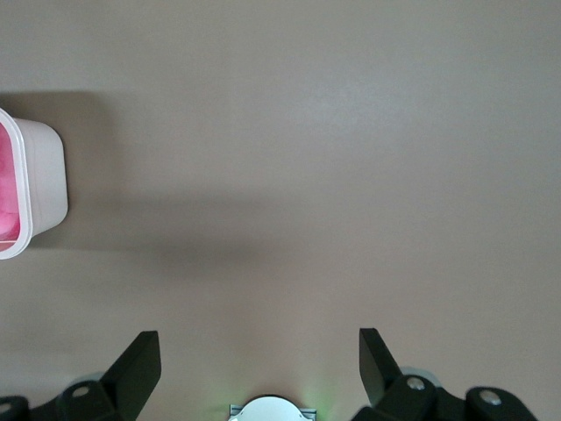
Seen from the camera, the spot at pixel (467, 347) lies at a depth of 0.684 m.
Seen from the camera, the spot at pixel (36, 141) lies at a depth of 0.534 m.
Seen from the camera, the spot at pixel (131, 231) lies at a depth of 0.658 m.
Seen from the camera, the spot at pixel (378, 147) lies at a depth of 0.612 m.
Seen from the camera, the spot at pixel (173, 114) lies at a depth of 0.611 m.
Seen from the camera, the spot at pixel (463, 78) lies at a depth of 0.583 m.
